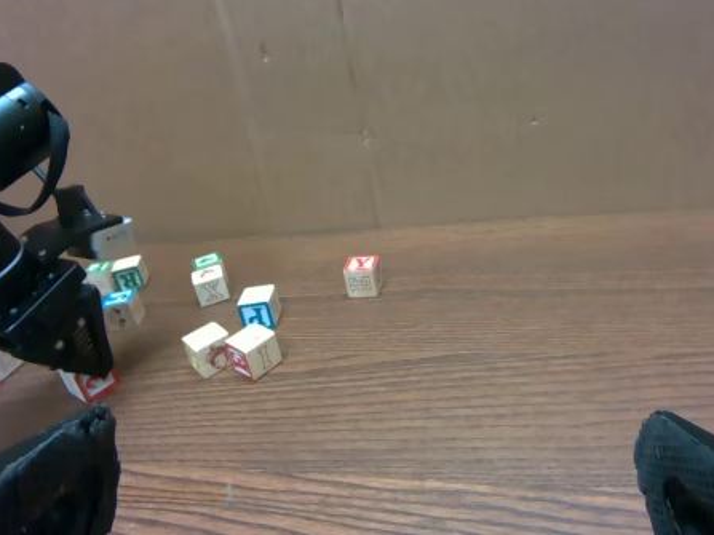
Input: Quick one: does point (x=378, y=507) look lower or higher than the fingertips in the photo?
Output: lower
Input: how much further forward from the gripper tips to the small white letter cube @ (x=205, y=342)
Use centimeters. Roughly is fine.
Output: ~28 cm
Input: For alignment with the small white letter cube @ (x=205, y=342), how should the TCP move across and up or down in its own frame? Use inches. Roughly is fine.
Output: 6 in left; 7 in down
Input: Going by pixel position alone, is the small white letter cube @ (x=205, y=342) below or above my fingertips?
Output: above
